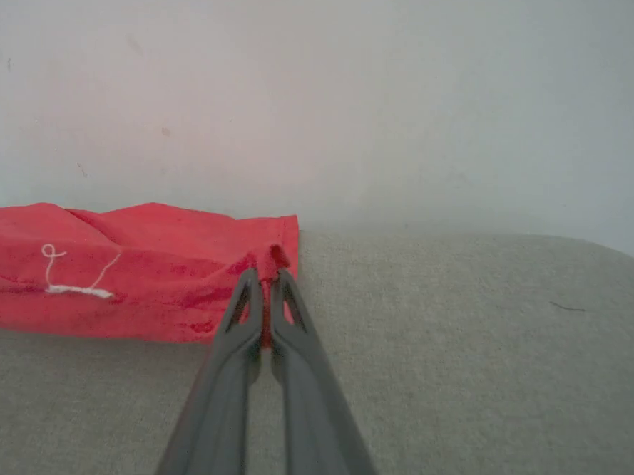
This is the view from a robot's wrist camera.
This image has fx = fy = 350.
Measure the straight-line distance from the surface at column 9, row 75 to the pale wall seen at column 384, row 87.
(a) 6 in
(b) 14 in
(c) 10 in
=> (b)
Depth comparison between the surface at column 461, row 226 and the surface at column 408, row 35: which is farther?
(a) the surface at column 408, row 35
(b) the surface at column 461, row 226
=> (b)
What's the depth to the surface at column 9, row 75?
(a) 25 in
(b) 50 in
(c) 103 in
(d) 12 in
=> (d)
